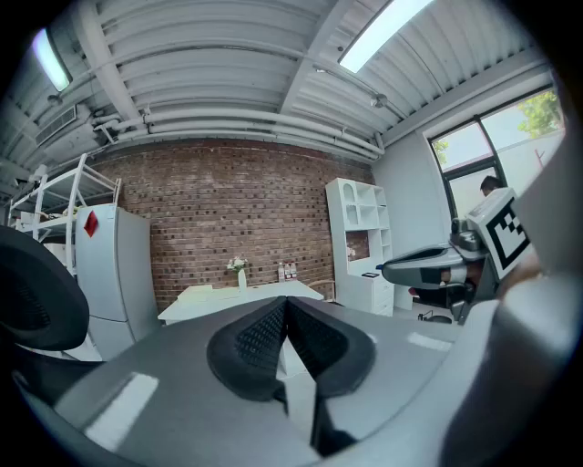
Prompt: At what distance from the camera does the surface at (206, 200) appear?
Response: 1.34m.

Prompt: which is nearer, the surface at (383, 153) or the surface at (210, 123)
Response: The surface at (210, 123).

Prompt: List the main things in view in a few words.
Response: Gripper, fridge, white table, flower vase, shelf cabinet, brick wall, window, ceiling lights, black-and-white marker

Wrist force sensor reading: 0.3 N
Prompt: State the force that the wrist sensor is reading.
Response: The wrist sensor is reading a force of 0.3 N.

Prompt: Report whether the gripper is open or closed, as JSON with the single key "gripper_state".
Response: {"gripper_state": "closed"}

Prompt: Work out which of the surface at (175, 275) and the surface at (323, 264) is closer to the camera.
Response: The surface at (175, 275).

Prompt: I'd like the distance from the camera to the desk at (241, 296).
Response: 1.12m.

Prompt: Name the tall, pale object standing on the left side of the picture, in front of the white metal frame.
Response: A refrigerator

